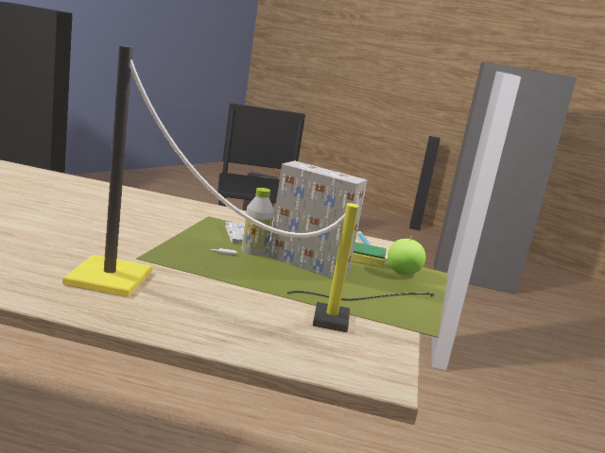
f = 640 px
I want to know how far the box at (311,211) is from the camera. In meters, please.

The box at (311,211) sits about 1.31 metres away.

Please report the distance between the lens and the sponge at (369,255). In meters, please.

Approximately 1.43 metres.

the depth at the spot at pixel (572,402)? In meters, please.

It's roughly 2.66 metres from the lens.

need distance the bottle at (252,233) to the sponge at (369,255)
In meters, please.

Around 0.27 metres, point to point.

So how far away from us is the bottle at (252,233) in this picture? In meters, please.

About 1.36 metres from the camera.

